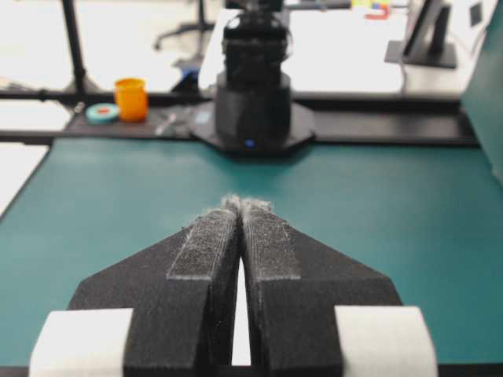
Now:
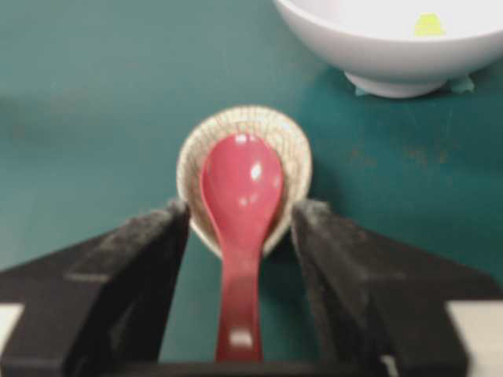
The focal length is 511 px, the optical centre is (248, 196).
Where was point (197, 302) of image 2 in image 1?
out of view
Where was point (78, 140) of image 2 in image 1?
out of view
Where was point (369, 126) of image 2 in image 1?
out of view
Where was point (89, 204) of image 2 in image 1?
out of view
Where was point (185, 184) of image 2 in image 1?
out of view
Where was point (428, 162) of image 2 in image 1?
out of view
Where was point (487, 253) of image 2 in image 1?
out of view
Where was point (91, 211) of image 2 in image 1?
out of view
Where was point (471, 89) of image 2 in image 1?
out of view
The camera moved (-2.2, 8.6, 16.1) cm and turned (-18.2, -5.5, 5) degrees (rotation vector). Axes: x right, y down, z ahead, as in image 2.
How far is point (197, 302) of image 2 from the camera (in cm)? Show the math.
Match in image 1: out of view, so can't triangulate
Depth: about 23.6 cm
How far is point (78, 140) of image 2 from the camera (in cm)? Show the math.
Match in image 1: out of view, so can't triangulate
Depth: about 31.7 cm
